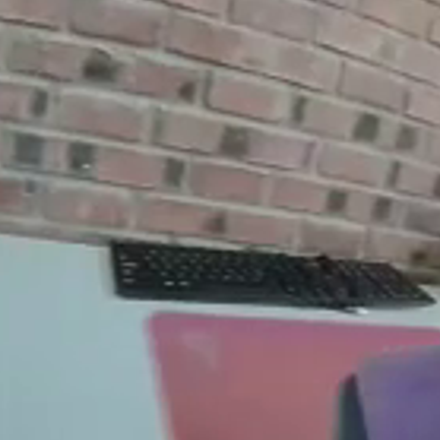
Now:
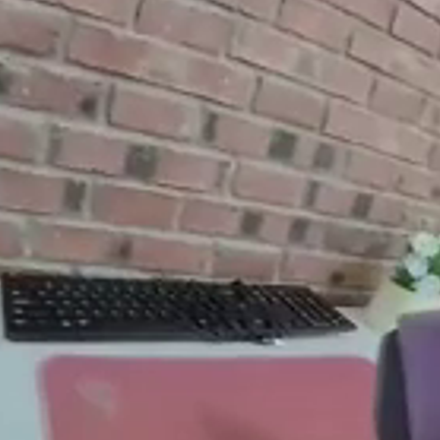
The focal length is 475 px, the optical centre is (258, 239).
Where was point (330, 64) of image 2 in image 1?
[412, 50]
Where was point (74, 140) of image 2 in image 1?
[175, 122]
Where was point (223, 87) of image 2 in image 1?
[310, 72]
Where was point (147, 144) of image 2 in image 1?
[241, 125]
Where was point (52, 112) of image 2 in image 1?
[155, 97]
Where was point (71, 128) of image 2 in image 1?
[172, 111]
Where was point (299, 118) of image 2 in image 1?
[382, 101]
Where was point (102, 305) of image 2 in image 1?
[201, 270]
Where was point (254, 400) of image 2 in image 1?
[339, 358]
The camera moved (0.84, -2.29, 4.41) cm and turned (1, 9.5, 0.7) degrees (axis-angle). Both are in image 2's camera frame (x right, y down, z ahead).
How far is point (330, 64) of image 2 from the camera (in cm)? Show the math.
Match in image 1: (412, 50)
Lens distortion: too large to triangulate
Estimated depth ≈ 66.0 cm
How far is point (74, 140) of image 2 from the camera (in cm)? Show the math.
Match in image 1: (175, 122)
Lens distortion: too large to triangulate
Estimated depth ≈ 53.1 cm
